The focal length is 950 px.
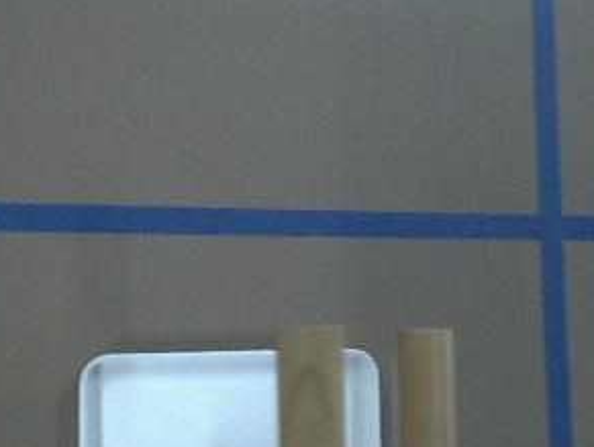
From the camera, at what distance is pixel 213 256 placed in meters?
0.339

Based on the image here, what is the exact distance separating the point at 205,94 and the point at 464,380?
0.144m

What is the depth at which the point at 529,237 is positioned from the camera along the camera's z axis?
38.1cm

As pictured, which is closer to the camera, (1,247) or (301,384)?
(301,384)

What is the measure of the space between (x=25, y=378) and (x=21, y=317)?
0.068ft

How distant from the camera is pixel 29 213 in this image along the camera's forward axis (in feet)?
1.051

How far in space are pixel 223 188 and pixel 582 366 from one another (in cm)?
15.7

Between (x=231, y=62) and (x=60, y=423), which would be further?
(x=231, y=62)

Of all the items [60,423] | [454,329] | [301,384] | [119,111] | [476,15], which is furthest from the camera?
[476,15]

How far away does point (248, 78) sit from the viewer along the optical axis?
1.164 feet

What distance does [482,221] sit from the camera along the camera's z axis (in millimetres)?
376

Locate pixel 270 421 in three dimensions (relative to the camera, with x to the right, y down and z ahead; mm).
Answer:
(-9, 70, 333)

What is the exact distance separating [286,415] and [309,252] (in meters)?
0.152

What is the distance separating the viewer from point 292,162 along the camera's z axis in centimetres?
35.5

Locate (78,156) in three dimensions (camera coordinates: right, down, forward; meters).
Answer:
(-0.076, -0.024, 0.329)

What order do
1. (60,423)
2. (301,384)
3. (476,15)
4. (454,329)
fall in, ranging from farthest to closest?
(476,15), (454,329), (60,423), (301,384)

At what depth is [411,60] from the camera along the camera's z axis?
37.7 centimetres

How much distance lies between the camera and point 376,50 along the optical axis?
37.4 cm

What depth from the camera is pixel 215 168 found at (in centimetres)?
34.5

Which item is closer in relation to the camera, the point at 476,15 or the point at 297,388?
the point at 297,388

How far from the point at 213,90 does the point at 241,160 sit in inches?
1.07

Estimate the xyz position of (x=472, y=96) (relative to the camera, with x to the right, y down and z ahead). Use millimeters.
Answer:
(67, -48, 383)

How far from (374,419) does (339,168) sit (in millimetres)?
94
